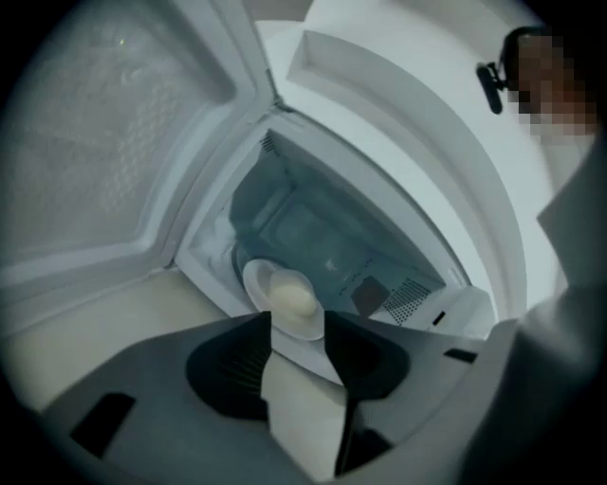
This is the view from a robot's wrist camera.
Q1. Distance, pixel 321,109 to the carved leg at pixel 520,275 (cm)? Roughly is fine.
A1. I don't see the carved leg anywhere in the frame.

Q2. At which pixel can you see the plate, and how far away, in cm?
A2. 250,284, 16 cm

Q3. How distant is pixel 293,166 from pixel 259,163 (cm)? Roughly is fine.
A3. about 8 cm

